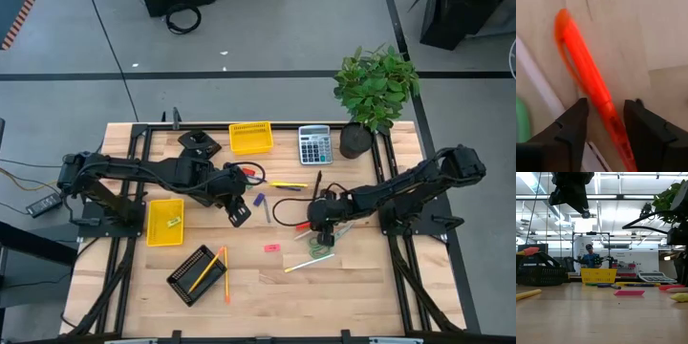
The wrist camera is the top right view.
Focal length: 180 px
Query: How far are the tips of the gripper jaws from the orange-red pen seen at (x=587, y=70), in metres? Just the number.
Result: 0.03
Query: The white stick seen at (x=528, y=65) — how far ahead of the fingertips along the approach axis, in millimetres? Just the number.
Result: 9
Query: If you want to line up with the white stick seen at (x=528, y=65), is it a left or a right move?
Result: left
